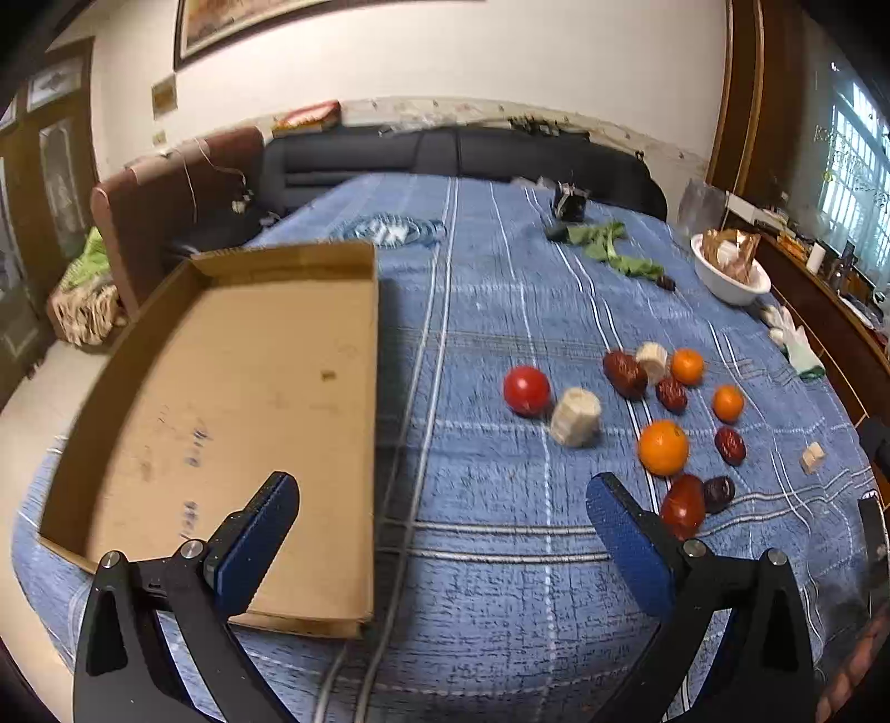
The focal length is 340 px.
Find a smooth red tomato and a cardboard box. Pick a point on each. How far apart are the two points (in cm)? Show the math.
Smooth red tomato: at (527, 387), depth ≈ 20.2 cm
Cardboard box: at (242, 372), depth ≈ 22.0 cm
Gap across the image ≈ 19.7 cm
Depth gap = 22.0 - 20.2 = 1.8 cm
Distance = √(gap across the image² + depth gap²) = √(19.7² + 1.8²) = 19.8 cm
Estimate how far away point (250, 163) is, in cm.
131.0
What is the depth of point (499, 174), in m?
1.171
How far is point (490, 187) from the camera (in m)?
0.631
